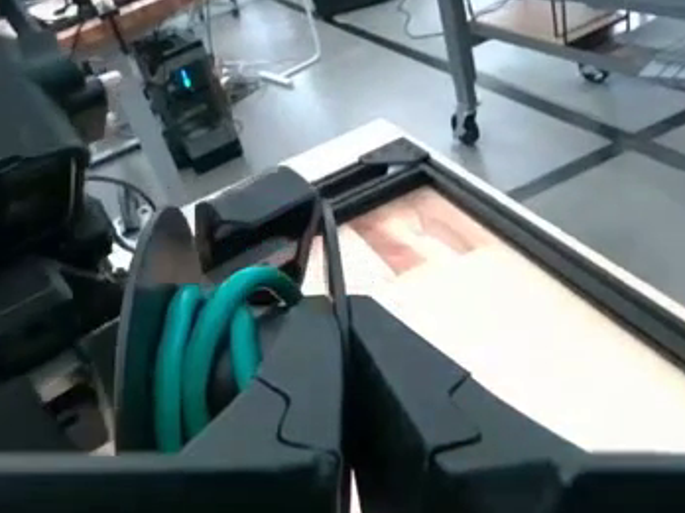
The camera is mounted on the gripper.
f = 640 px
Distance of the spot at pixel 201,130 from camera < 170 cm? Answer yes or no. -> no
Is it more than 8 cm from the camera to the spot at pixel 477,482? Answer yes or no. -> no
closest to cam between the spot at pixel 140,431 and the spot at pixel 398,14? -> the spot at pixel 140,431
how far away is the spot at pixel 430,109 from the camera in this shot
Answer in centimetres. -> 268 cm
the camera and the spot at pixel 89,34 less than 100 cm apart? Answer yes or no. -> no
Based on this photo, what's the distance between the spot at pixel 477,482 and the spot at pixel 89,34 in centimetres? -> 213 cm
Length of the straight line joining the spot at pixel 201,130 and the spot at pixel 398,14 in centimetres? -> 170 cm
